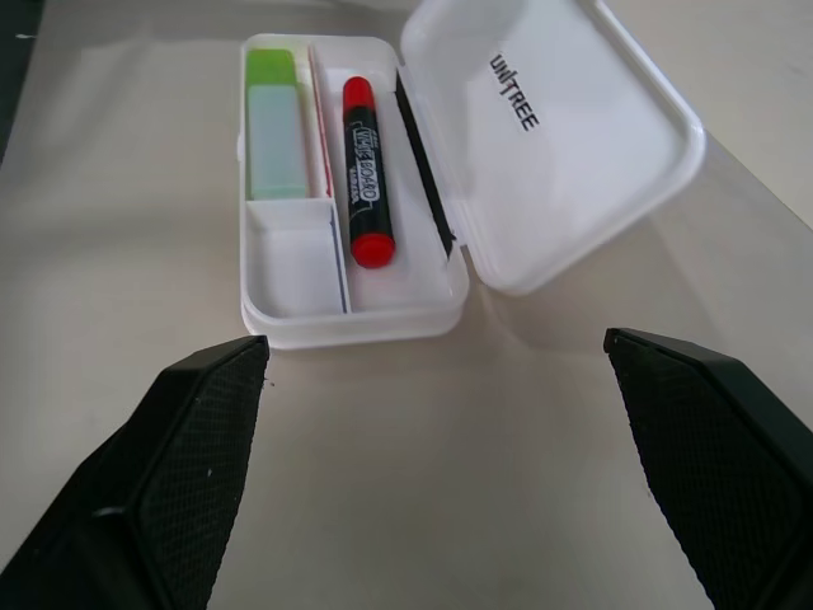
**What's the red marker located at x=371, y=228's width?**
Maybe 1.6 centimeters.

**The lime-green marker located at x=277, y=162 — depth?**
About 23.1 centimeters.

**Distance from the red marker located at x=371, y=228 to the lid located at x=557, y=134?**
Around 8.1 centimeters, point to point.

**Work out how far the red marker located at x=371, y=228 is from the camera's viewpoint.**
It's about 20.5 centimeters away.

